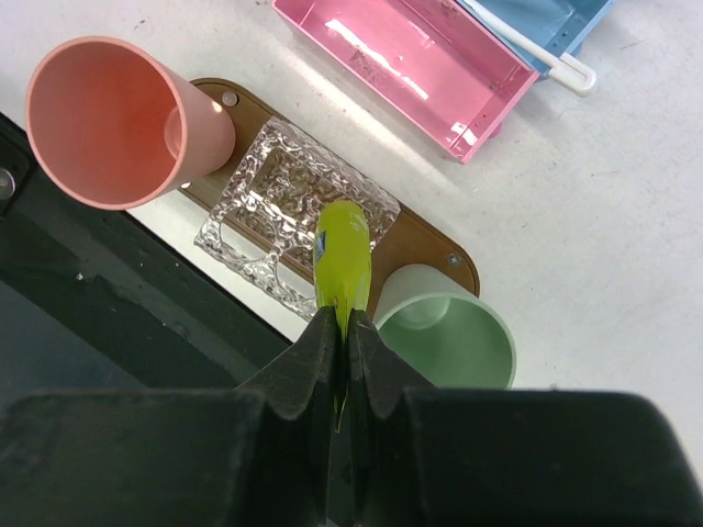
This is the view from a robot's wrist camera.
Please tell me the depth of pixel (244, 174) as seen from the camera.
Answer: 10.7 inches
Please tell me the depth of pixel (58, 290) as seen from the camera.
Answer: 16.4 inches
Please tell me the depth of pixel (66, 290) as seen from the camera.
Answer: 16.4 inches
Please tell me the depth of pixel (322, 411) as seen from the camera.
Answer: 3.1 inches
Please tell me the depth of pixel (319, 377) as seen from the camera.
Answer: 3.3 inches
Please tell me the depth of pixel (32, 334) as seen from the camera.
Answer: 17.0 inches
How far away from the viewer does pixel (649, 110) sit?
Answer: 13.7 inches
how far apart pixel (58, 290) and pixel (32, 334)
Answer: 2.4 inches
